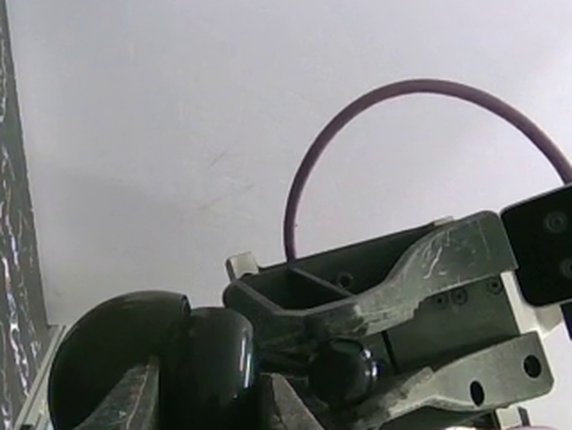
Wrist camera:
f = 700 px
<question>What is the distance between the camera and point 164,91? Round it. Write numbers in words.</question>
<answer>Seventy-two centimetres.</answer>
<question>Taking depth into account, what's the distance between point 562,0 and point 300,8? Round it. Write numbers in words.</question>
<answer>Twenty-five centimetres.</answer>
<question>is point 494,423 nearer to camera compared to point 184,222</question>
<answer>Yes.</answer>
<question>Checking: how far is point 448,202 from my camera right now? Round it. Write numbers in words.</question>
<answer>Seventy-eight centimetres.</answer>
<question>Estimate the camera's range to point 300,8. Round it. Write numbers in words.</question>
<answer>Seventy-one centimetres.</answer>
<question>What's the camera's distance to point 189,293? Round it. Write numbers in words.</question>
<answer>Seventy-eight centimetres.</answer>
